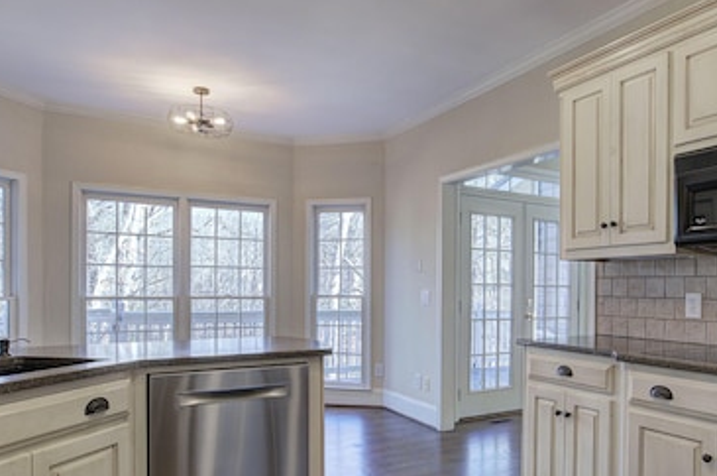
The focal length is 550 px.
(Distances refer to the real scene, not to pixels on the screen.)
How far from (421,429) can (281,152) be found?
125 inches

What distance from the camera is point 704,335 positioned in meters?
2.41

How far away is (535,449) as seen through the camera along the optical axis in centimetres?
265

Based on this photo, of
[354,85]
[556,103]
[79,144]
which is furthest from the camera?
[79,144]

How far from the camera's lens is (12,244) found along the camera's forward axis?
4860mm

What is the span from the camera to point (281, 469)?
7.52 feet

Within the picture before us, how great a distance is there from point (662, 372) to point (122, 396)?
6.70ft

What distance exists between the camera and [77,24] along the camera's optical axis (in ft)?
11.8

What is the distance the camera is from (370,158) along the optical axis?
18.7 ft

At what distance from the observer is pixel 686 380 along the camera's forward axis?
1.90m

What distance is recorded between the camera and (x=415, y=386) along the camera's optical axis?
4911mm

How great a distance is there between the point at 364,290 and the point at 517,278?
5.12 feet

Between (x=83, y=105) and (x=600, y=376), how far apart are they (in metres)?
4.75

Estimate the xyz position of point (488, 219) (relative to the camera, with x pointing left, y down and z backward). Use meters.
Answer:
(-1.20, -0.15, -4.95)

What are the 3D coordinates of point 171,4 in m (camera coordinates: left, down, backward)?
(0.99, -1.24, -3.30)

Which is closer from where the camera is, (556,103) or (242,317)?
(556,103)

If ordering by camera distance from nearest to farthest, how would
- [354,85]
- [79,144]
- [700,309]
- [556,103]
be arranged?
[700,309]
[556,103]
[354,85]
[79,144]

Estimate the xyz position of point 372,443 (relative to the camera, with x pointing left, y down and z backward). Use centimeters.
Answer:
(-12, 162, -417)

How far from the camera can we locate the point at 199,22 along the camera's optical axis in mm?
3492

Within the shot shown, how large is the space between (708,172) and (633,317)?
0.97 meters

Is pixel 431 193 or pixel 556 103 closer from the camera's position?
pixel 556 103

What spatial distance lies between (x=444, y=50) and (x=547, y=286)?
2.59 metres
